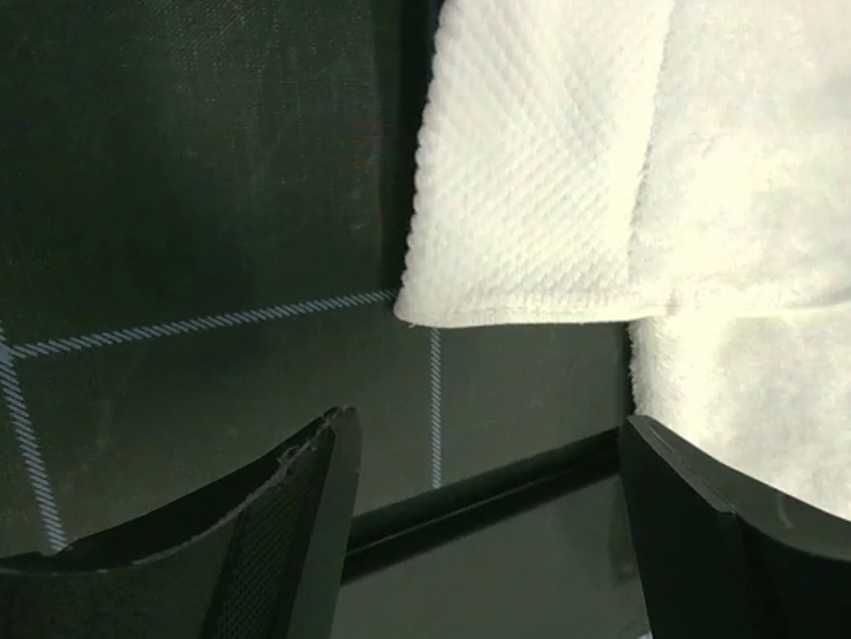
Query: would 6 cm of forward travel leave the gripper short of the white towel near [691, 150]
Reply YES or NO.
Result: YES
Query: Side of the white towel near [691, 150] with respect to the end effector: left or right?
Result: Going by the photo, right.
